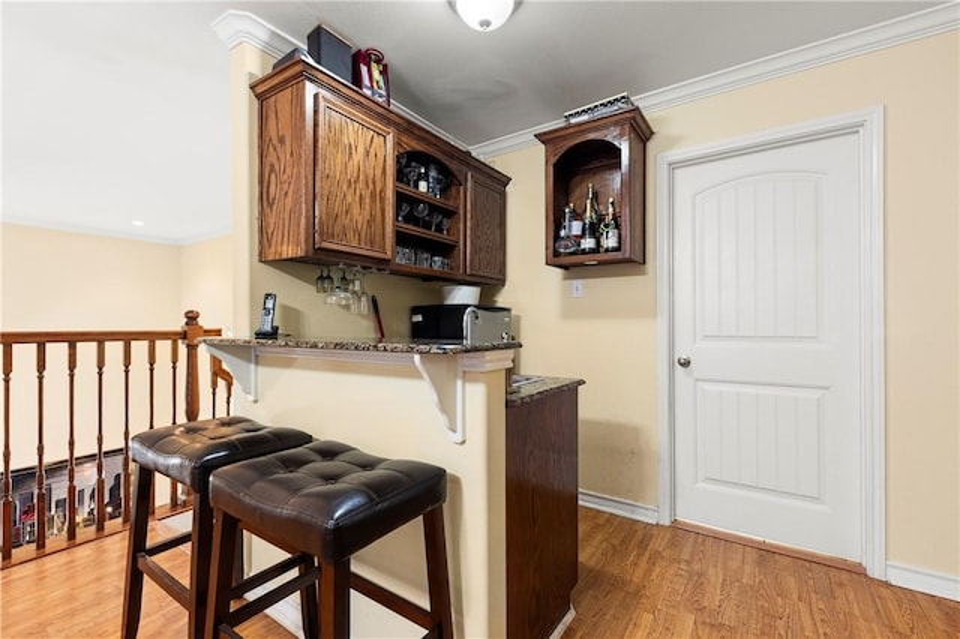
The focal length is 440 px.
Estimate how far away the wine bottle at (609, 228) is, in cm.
241.4
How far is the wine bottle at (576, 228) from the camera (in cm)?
250.8
